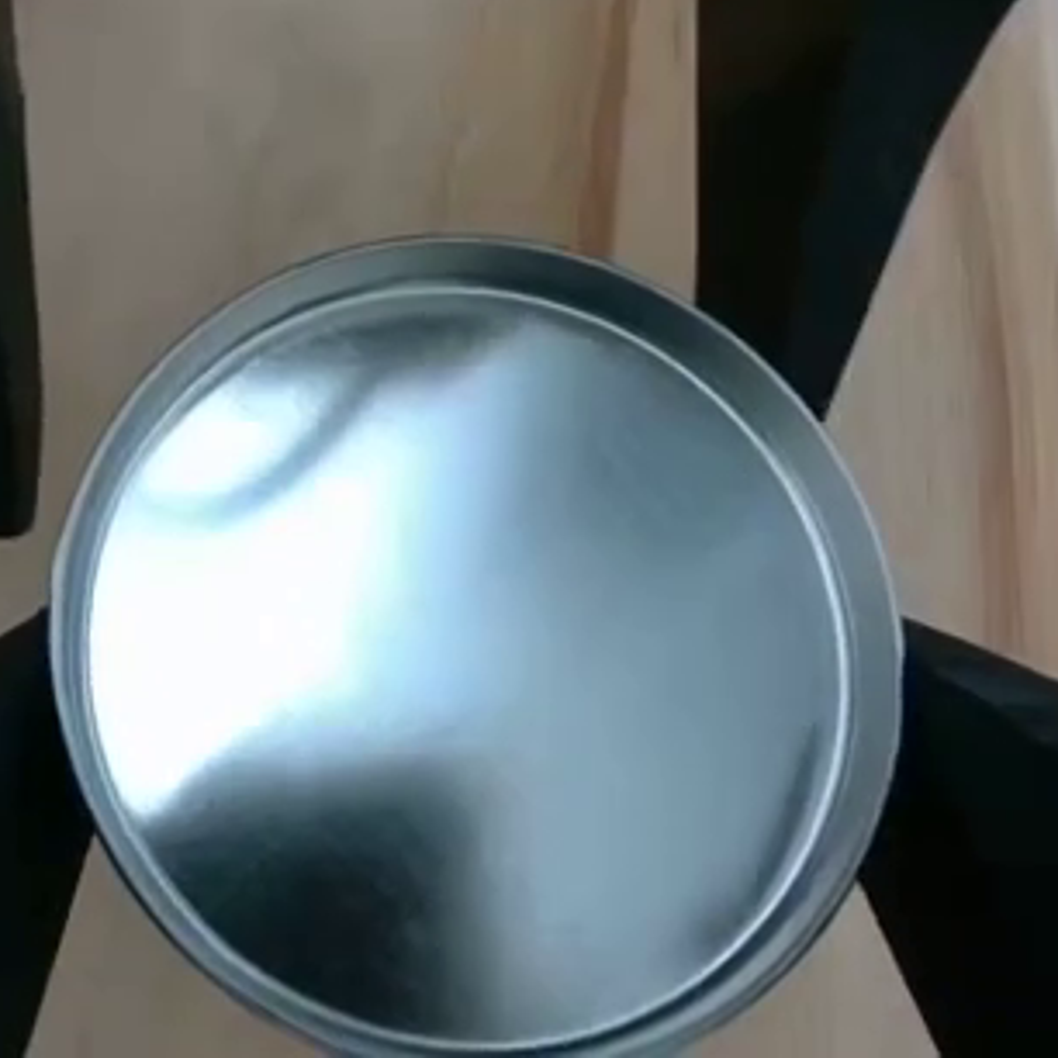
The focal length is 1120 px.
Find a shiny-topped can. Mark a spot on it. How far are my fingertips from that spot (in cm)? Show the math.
Where the fingertips would meet: pixel (472, 632), depth ≈ 10.9 cm
Shiny-topped can: pixel (482, 624), depth ≈ 8.7 cm
Ahead = object depth - fingertip depth = 8.7 - 10.9 = -2.2 cm
Right of the fingertips ≈ -0.1 cm
Down from the fingertips ≈ -0.4 cm
Total distance = sqrt(ahead^2 + right^2 + down^2) = sqrt((-2.2)^2 + (-0.1)^2 + (-0.4)^2) = 2.2 cm
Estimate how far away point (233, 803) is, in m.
0.081
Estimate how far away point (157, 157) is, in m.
0.220
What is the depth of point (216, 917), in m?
0.078
